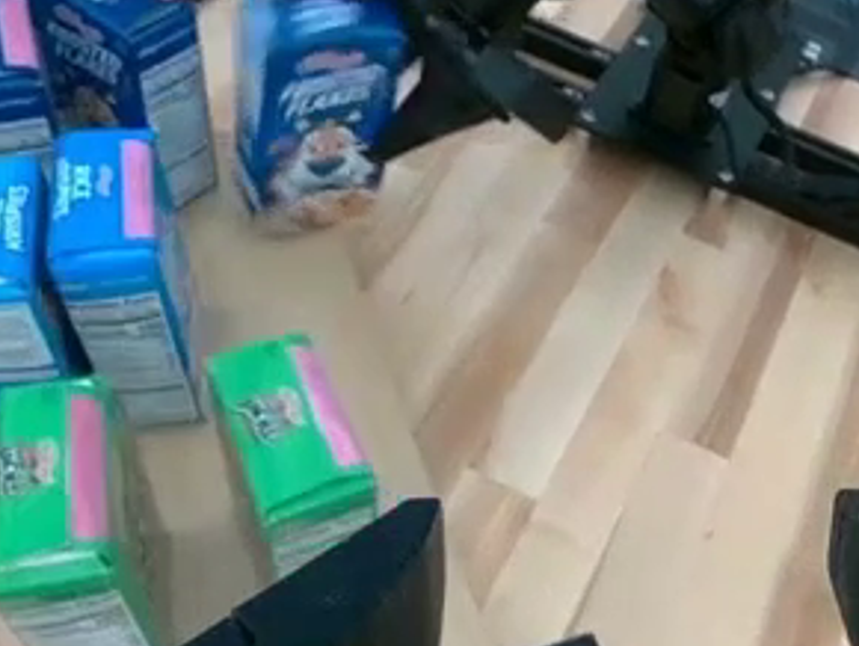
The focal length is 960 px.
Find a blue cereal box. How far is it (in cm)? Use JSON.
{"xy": [114, 244], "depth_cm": 37.3}
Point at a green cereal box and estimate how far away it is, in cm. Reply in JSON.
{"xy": [306, 472], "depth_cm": 33.2}
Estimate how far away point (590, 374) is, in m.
0.609
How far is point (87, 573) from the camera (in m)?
0.307
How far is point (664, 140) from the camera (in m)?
0.710
